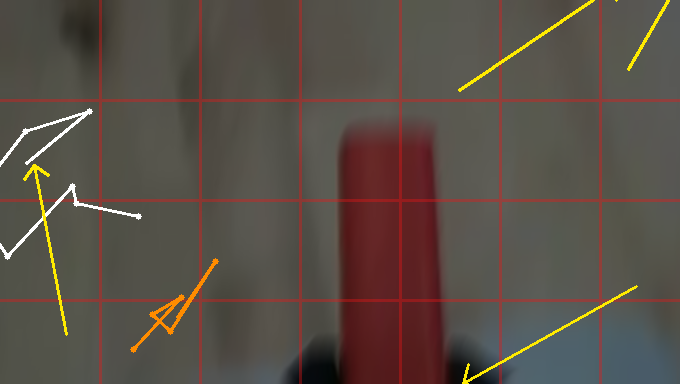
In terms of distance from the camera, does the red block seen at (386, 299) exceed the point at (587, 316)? No.
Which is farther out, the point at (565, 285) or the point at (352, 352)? I'd go with the point at (565, 285).
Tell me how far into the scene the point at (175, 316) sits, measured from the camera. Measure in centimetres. I'd estimate 27.8 centimeters.
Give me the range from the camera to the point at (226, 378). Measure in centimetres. Its depth is about 26.8 centimeters.
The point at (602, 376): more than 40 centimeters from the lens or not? No.
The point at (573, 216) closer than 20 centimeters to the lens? No.
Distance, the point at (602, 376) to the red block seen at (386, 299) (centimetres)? About 21.5 centimeters, straight-line.
